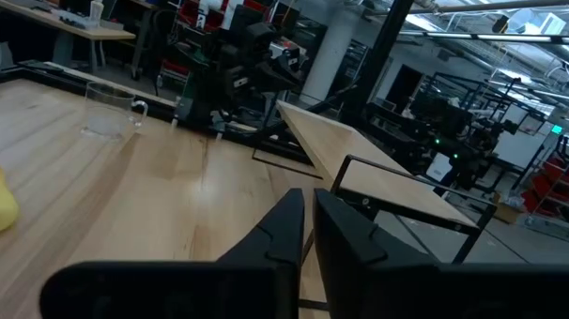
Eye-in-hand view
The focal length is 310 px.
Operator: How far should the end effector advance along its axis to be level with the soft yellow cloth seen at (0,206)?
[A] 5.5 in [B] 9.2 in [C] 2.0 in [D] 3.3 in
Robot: [A] 5.5 in
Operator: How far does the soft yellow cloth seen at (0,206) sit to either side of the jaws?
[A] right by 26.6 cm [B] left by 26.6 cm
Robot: [B] left by 26.6 cm
